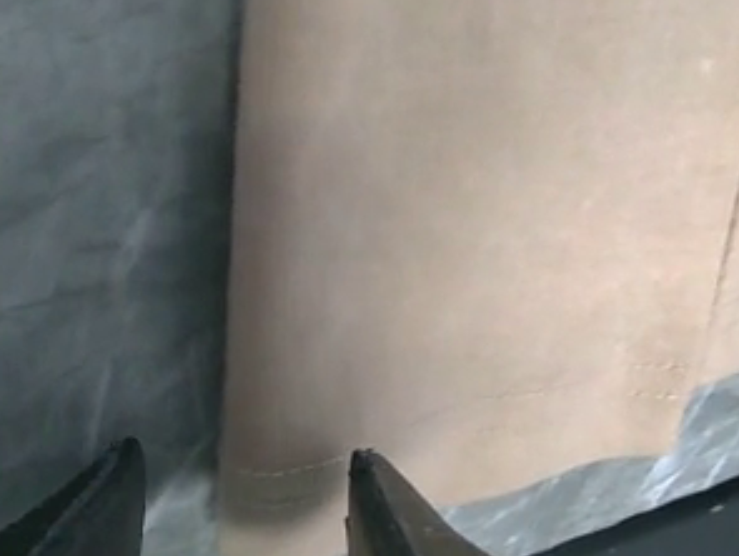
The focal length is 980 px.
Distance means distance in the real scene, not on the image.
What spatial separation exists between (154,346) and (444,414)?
0.182ft

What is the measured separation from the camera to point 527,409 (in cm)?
18.2

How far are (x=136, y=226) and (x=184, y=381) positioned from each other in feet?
0.094

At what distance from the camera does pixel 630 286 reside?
0.593 feet

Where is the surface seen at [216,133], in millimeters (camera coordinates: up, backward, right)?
(19, -129, -20)

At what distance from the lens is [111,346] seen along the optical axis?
0.136 m

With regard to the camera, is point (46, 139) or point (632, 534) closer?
point (46, 139)

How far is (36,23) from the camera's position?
109mm

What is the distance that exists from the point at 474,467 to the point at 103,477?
80 millimetres

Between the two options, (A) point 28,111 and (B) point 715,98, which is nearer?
(A) point 28,111

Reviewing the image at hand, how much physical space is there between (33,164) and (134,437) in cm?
4.8

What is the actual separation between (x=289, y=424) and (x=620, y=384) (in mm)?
73

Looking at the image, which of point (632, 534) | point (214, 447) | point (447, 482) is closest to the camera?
point (214, 447)

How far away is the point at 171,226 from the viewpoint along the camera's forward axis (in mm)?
131

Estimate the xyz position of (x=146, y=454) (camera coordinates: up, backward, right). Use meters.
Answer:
(-0.027, -0.149, -0.035)

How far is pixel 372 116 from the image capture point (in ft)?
0.438

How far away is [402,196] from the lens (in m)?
0.143

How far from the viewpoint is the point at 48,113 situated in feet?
0.377

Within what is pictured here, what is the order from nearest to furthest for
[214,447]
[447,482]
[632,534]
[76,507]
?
[76,507], [214,447], [447,482], [632,534]

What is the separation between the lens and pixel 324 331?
0.481 ft

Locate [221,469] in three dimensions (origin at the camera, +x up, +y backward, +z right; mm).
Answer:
(-30, -153, -23)

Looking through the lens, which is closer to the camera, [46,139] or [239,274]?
[46,139]

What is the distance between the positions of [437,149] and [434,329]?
31 mm
